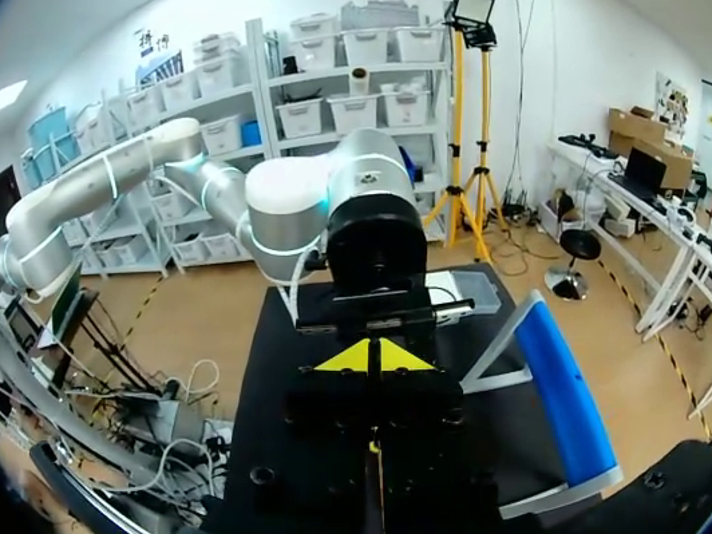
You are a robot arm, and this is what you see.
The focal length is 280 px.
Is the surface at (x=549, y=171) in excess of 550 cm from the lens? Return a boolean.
False
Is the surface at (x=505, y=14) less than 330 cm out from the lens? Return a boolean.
True
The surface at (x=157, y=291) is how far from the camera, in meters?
2.133 m.
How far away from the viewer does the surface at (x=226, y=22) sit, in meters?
1.430 m.
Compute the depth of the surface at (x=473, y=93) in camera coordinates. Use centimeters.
183.1 cm.
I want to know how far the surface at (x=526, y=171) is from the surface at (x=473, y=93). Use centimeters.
98.0 cm.
